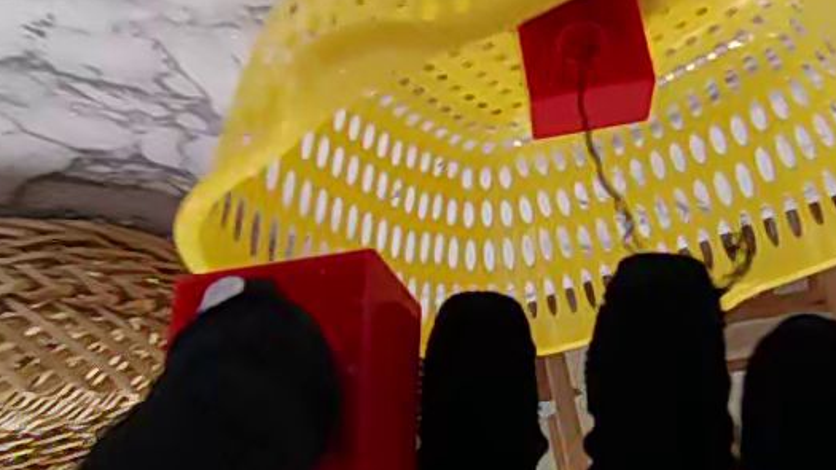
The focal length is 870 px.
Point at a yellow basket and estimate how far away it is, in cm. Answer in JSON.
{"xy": [795, 147], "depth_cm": 25.1}
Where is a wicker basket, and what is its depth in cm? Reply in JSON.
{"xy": [8, 354], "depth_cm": 27.4}
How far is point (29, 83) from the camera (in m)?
0.241
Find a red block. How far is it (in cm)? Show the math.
Position in the image: (582, 39)
Opposite edges: (524, 69), (648, 47)
Size in the image = sqrt((648 - 524)^2 + (69 - 47)^2) = 126 px
Real size ≈ 3.2 cm
Distance = focal length * real size / size in the image = 870 * 3.2 / 126 = 22.1 cm
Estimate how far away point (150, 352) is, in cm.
29.4
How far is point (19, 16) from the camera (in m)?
0.217
